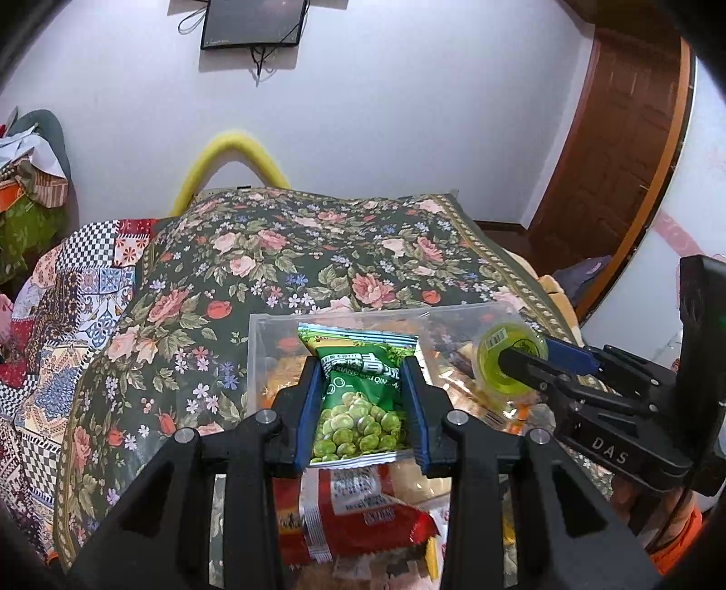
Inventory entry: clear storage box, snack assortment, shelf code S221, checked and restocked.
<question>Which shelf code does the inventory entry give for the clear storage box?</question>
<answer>S221</answer>
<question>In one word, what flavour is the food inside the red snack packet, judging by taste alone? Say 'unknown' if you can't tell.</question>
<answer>Unknown</answer>
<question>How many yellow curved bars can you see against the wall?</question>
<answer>Just one</answer>
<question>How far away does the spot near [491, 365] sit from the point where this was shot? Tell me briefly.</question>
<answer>That's 169 mm.</answer>
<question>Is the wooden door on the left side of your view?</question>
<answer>No, it isn't</answer>
